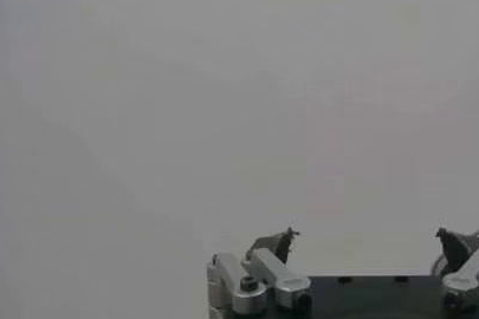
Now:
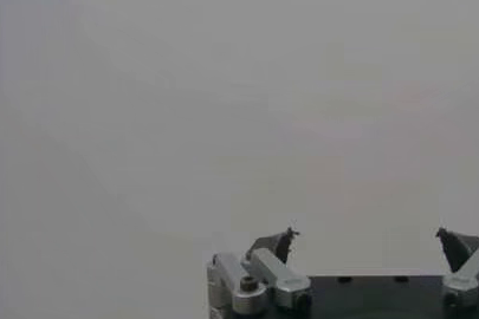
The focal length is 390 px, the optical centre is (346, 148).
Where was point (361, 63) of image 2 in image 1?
[366, 33]
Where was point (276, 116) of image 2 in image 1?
[282, 88]
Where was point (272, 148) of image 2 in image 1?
[280, 120]
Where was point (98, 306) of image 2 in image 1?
[117, 275]
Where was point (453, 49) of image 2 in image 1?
[459, 17]
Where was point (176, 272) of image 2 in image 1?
[190, 242]
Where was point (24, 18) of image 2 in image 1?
out of view
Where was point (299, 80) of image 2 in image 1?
[305, 52]
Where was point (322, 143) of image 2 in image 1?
[329, 115]
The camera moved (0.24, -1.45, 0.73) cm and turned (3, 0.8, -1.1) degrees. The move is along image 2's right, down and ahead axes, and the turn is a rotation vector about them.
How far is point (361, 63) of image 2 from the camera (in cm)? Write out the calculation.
Same point in image 1: (366, 33)
Lens distortion: small
Without the rotation = (366, 33) rotated by (-3, -0.8, 1.1) degrees = (362, 55)
Shift in y = 55 − 63 = -8 px, too small to triangulate
Depth by eye ≈ 72.4 cm
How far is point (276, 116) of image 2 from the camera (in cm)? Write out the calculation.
Same point in image 1: (282, 88)
Lens distortion: small
Without the rotation = (282, 88) rotated by (-3, -0.8, 1.1) degrees = (278, 107)
Shift in y = 107 − 116 = -9 px, too small to triangulate
Depth by eye ≈ 67.9 cm
